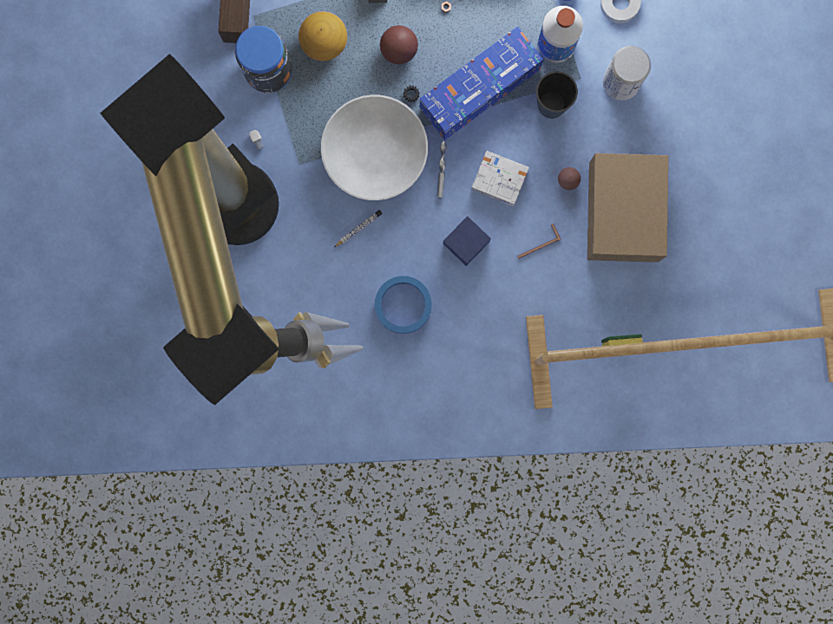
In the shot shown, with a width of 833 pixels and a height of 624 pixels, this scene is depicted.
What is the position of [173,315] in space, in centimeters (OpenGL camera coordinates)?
(-42.0, -0.5, -239.3)

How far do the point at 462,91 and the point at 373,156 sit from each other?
19.3cm

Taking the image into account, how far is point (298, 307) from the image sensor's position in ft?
7.850

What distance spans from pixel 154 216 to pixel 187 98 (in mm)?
687

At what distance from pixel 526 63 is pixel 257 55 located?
455 mm

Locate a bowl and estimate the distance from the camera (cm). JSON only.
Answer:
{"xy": [374, 147], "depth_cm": 241.0}

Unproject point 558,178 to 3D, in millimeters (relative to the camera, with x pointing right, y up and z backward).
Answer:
(245, 231, -2385)

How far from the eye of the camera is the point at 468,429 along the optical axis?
237.4 centimetres

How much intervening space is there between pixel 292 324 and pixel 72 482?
1.406 m

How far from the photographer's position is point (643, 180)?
7.609ft

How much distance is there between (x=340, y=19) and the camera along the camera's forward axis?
93.92 inches

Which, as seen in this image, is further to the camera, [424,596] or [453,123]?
[424,596]

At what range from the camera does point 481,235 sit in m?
2.357

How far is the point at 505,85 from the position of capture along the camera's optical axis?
2351 millimetres

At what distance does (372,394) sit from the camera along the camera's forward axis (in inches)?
93.68

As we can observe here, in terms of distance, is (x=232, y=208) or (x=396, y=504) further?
(x=396, y=504)

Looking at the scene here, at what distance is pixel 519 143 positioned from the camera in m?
2.414

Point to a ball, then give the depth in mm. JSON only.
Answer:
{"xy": [569, 178], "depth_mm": 2369}

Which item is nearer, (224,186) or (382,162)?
(224,186)
